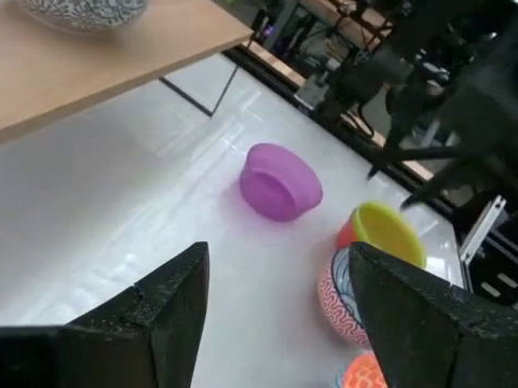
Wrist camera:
the pink patterned bowl at (335, 289) lateral offset from the fingertips = Right 85mm.
wrist cam up-down from the gripper axis to the pink patterned bowl at (335, 289) = Down 171mm.
claw tip to the purple bowl at (280, 182) distance = 378mm.
